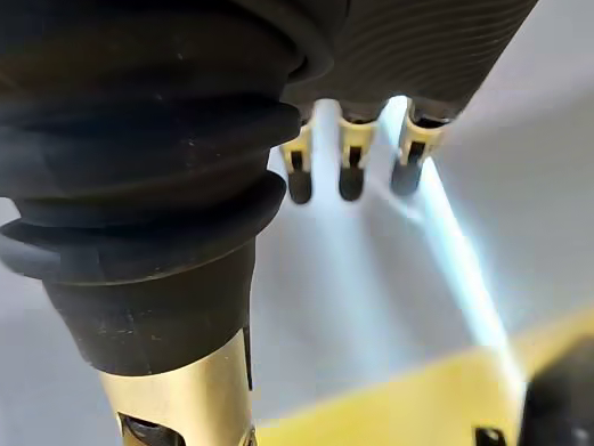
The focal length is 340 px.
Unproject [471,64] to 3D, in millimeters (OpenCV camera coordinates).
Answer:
(39, -36, 77)

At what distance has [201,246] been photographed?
0.061 m

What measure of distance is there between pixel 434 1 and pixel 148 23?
48 millimetres

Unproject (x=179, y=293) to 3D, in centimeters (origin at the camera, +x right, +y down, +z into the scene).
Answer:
(-2.3, 1.4, 6.7)

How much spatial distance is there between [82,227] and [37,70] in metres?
0.024

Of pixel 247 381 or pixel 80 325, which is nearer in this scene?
pixel 80 325

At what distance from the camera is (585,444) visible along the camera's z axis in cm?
11.2

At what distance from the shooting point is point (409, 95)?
0.089 metres

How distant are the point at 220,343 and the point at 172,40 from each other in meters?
0.063

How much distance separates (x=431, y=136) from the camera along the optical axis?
119 millimetres

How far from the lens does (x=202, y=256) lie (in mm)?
61

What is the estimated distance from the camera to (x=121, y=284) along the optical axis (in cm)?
6.1

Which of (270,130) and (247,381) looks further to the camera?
(247,381)

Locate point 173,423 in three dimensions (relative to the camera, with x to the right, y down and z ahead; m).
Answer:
(-0.028, 0.046, 0.079)

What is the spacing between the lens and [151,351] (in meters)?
0.072

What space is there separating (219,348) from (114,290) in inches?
1.15

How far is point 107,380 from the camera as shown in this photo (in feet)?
0.242

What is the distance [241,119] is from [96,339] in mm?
50

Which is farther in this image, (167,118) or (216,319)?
(216,319)

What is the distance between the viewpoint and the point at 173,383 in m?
0.077
